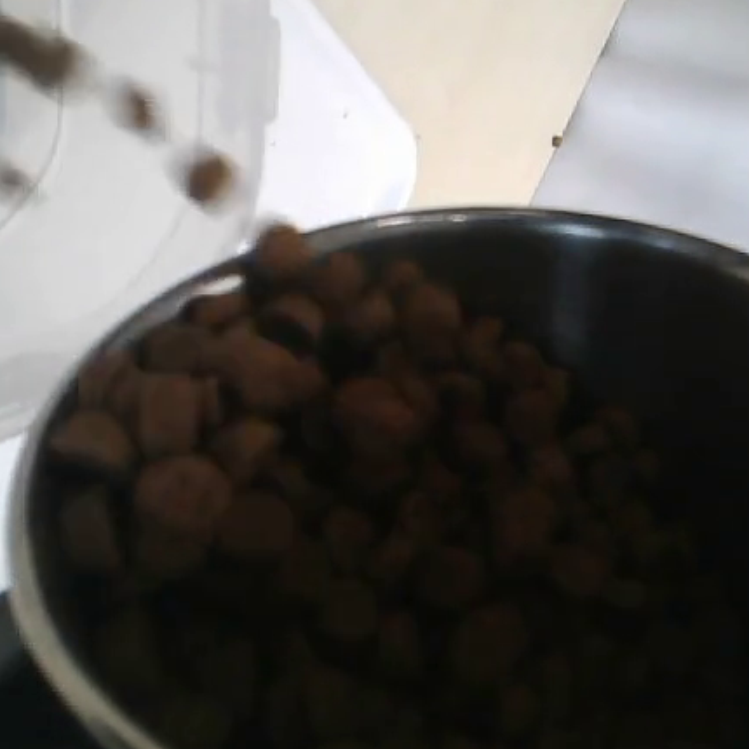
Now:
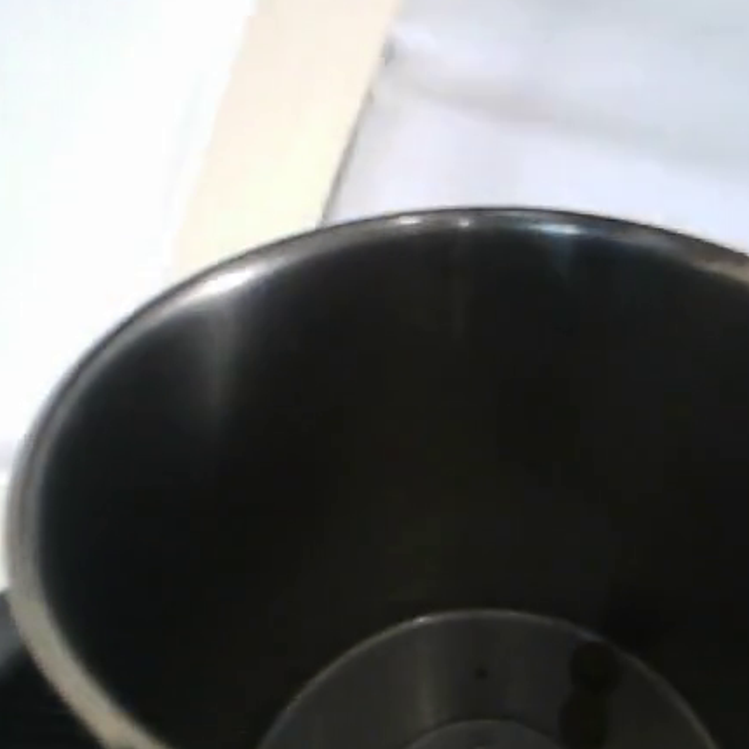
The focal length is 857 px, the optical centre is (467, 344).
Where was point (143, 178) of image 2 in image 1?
hidden
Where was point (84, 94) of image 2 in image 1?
hidden
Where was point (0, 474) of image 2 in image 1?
hidden
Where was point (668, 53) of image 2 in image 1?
out of view
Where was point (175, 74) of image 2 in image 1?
hidden
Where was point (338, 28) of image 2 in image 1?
hidden
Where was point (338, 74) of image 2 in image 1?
hidden
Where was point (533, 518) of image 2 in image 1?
on the gripper
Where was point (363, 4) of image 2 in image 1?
hidden
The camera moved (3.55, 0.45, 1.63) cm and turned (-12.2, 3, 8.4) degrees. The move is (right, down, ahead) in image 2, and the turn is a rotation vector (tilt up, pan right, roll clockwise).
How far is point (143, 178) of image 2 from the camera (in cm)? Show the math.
In image 1: hidden, so can't triangulate
Depth ~ 39.5 cm
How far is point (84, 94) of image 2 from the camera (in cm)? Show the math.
In image 1: hidden, so can't triangulate
Depth ~ 35.0 cm
